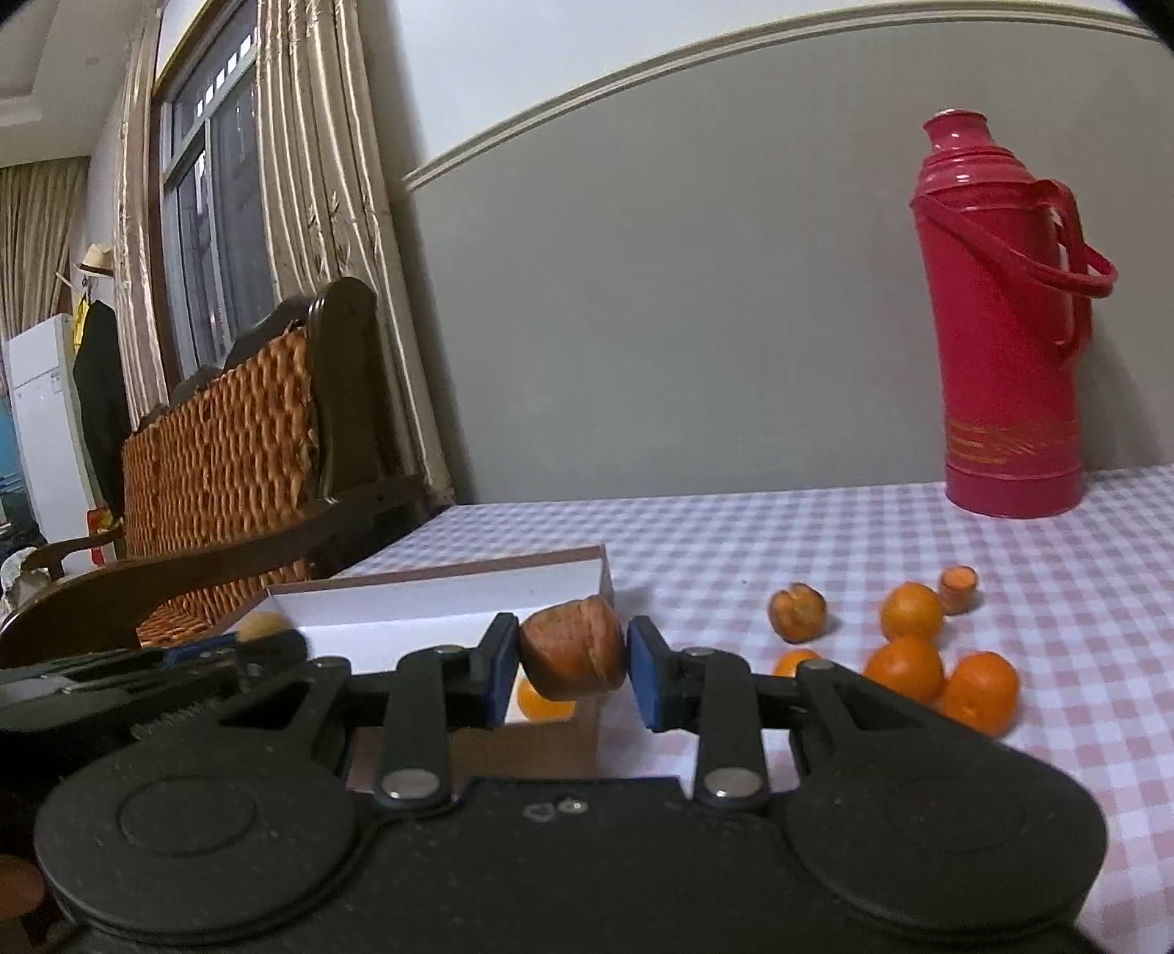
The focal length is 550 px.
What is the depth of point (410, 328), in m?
0.806
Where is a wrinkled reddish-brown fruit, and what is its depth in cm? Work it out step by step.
Location: (574, 648)
Edges: (522, 663), (624, 638)
Apparent size = sqrt((624 - 522)^2 + (663 - 638)^2) = 105 px
Physical size: about 2.6 cm
Distance from the camera = focal length * physical size / apparent size = 550 * 2.6 / 105 = 13.6 cm
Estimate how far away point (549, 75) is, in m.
0.611
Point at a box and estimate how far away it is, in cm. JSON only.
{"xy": [514, 580], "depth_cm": 42.1}
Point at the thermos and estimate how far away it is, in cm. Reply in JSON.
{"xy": [1006, 331], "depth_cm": 32.6}
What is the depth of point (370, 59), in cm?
75.3
